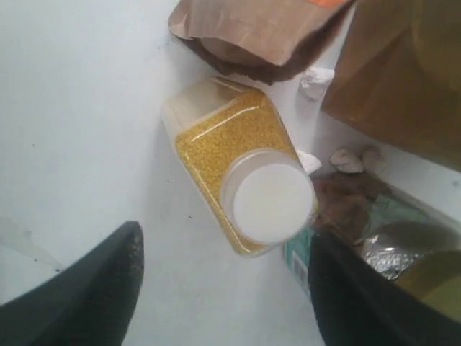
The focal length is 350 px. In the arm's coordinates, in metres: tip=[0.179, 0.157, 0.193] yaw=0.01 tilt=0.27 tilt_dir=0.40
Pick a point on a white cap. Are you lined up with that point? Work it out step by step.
White cap: pixel (272, 201)
Spot straight below the gripper: (198, 194)
Error right in the image ≈ 0.026 m
Error up in the image ≈ 0.006 m
Image right, in the arm's axes = (cos(yaw), sin(yaw)) = (cos(0.01), sin(0.01)) = (1.000, 0.010)
Image up, in the arm's axes = (-sin(yaw), cos(yaw)) = (-0.010, 1.000)
Move = error right × image right + error up × image up = 0.026 × (1.000, 0.010) + 0.006 × (-0.010, 1.000) = (0.026, 0.006) m
New position = tip + move = (0.179, 0.157) + (0.026, 0.006) = (0.205, 0.163) m
Distance to move = √(0.026² + 0.006²) = 0.027 m
Lined up (within 0.02 m)? 0.027 ≥ 0.02, so no
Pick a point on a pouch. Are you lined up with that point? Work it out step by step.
Pouch: pixel (252, 35)
Spot straight below the gripper: (198, 194)
Error right in the image ≈ 0.022 m
Error up in the image ≈ 0.073 m
Image right, in the arm's axes = (cos(yaw), sin(yaw)) = (cos(0.01), sin(0.01)) = (1.000, 0.010)
Image up, in the arm's axes = (-sin(yaw), cos(yaw)) = (-0.010, 1.000)
Move = error right × image right + error up × image up = 0.022 × (1.000, 0.010) + 0.073 × (-0.010, 1.000) = (0.021, 0.073) m
New position = tip + move = (0.179, 0.157) + (0.021, 0.073) = (0.200, 0.230) m
Distance to move = √(0.021² + 0.073²) = 0.076 m
Lined up (within 0.02 m)? 0.076 ≥ 0.02, so no
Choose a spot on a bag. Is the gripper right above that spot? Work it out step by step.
Bag: pixel (403, 79)
Spot straight below the gripper: (198, 194)
Error right in the image ≈ 0.146 m
Error up in the image ≈ 0.054 m
Image right, in the arm's axes = (cos(yaw), sin(yaw)) = (cos(0.01), sin(0.01)) = (1.000, 0.010)
Image up, in the arm's axes = (-sin(yaw), cos(yaw)) = (-0.010, 1.000)
Move = error right × image right + error up × image up = 0.146 × (1.000, 0.010) + 0.054 × (-0.010, 1.000) = (0.145, 0.055) m
New position = tip + move = (0.179, 0.157) + (0.145, 0.055) = (0.324, 0.212) m
Distance to move = √(0.145² + 0.055²) = 0.155 m
Lined up (within 0.02 m)? 0.155 ≥ 0.02, so no
